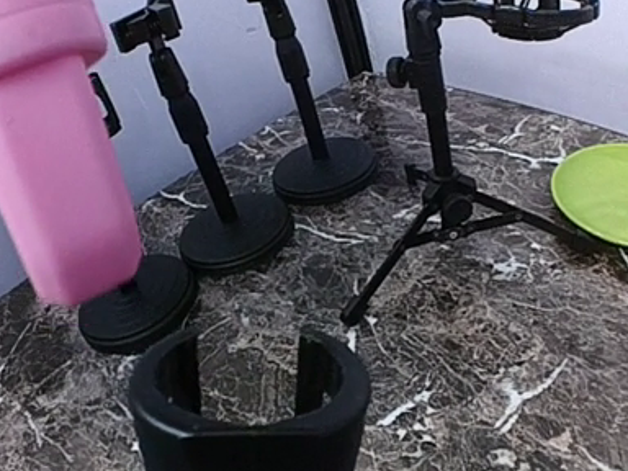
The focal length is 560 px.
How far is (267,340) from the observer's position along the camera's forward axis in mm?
406

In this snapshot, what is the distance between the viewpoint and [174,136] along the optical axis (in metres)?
0.69

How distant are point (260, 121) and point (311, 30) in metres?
0.15

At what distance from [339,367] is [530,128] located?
0.54 metres

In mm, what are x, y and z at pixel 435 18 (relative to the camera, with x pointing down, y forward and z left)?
(-131, 319, -75)

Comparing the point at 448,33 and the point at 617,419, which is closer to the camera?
the point at 617,419

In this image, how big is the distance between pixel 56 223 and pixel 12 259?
61.7cm

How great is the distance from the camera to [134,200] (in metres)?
0.68

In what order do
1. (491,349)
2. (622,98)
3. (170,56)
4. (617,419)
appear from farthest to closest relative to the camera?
(622,98) → (170,56) → (491,349) → (617,419)

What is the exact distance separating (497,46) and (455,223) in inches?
12.78

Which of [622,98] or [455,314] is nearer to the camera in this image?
[455,314]

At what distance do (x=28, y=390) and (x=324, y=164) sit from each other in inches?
13.82

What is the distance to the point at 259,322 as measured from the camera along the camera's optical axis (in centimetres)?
42.4

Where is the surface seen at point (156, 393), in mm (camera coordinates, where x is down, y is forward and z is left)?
(25, 85, 25)

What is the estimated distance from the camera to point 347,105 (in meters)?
0.70

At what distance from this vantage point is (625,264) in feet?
1.25

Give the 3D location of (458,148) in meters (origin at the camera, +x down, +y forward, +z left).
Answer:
(-0.091, 0.559, -0.148)

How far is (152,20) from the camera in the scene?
388 millimetres

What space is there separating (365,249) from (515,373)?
0.17 m

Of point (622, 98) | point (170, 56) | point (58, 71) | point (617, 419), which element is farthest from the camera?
point (622, 98)

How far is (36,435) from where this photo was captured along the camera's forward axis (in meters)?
0.37

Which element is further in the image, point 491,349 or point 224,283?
point 224,283

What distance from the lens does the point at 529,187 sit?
481 millimetres
